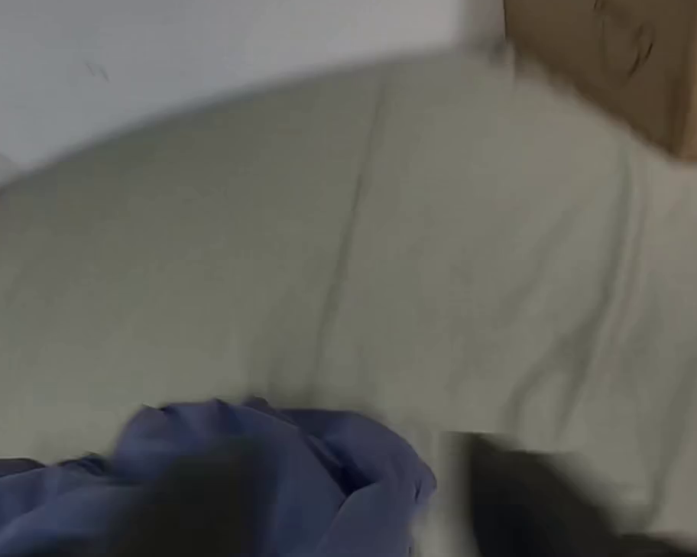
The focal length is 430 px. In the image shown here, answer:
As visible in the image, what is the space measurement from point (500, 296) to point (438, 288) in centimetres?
5.0

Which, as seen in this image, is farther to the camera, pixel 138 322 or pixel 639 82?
pixel 639 82

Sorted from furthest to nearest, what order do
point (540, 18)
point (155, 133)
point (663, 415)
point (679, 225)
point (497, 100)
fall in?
point (155, 133) → point (540, 18) → point (497, 100) → point (679, 225) → point (663, 415)

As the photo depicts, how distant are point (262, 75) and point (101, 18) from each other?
39.8cm

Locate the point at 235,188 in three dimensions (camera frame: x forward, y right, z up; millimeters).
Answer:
(541, -146, 116)

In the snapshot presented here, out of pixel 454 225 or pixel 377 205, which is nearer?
pixel 454 225

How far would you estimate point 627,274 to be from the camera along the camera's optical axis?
1.016ft

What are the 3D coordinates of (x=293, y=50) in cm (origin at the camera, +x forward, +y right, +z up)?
(84.8, -12.0, 49.0)

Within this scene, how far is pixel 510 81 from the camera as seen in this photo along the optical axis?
633 mm

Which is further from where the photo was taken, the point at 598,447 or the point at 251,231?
the point at 251,231

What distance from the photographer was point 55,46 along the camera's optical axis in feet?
2.48

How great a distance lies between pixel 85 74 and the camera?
0.82 metres

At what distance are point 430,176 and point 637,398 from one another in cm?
31.4

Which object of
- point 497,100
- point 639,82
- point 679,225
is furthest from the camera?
point 497,100

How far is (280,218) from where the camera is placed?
46.6cm

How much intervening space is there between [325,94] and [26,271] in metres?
0.58

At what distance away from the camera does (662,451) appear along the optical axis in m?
0.21

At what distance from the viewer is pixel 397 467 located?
204 mm

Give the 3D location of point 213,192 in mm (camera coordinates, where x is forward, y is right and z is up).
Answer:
(548, -178, 113)

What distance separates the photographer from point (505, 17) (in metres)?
0.81

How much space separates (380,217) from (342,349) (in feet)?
0.53

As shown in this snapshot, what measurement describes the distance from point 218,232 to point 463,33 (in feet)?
2.41

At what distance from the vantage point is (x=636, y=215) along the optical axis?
35.5 cm
